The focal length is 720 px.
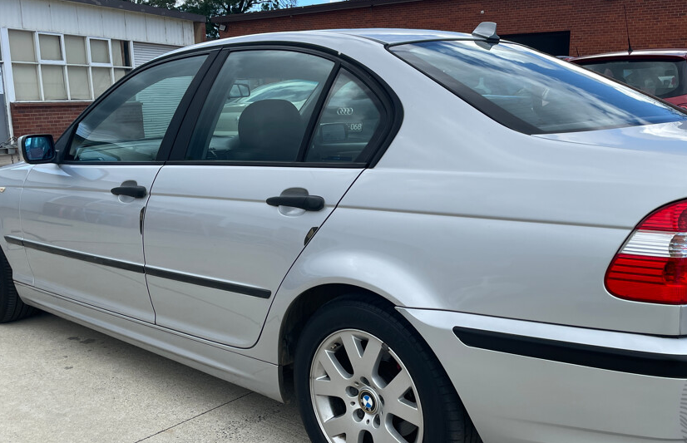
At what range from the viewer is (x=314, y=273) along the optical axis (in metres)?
2.41

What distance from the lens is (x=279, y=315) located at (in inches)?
102

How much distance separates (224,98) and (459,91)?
44.6 inches

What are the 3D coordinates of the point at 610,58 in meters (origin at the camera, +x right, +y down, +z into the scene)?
(2.54, -1.56, 6.81)

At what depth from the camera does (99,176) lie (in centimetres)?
346

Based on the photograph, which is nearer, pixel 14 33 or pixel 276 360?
pixel 276 360

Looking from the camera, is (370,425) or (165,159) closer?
(370,425)

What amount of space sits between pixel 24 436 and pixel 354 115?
1.92 metres

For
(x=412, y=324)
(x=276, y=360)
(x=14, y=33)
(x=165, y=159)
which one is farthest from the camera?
(x=14, y=33)

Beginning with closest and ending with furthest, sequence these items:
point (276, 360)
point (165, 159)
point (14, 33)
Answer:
point (276, 360), point (165, 159), point (14, 33)

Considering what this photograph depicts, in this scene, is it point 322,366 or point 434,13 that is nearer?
point 322,366

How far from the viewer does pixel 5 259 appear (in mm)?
4317

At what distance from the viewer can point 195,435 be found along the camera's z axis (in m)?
3.01

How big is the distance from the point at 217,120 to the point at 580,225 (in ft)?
5.57

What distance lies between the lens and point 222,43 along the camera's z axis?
3.22 m

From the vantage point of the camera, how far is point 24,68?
18906mm

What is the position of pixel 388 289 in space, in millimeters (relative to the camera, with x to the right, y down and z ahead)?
(138, 207, 2188)

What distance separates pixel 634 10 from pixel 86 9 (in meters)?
14.6

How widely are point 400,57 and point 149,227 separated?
130cm

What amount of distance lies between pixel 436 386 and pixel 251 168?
112cm

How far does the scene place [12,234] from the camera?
4.13 meters

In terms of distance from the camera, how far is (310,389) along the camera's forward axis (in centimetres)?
256

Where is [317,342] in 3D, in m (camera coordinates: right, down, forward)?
(-0.09, 0.42, 2.48)
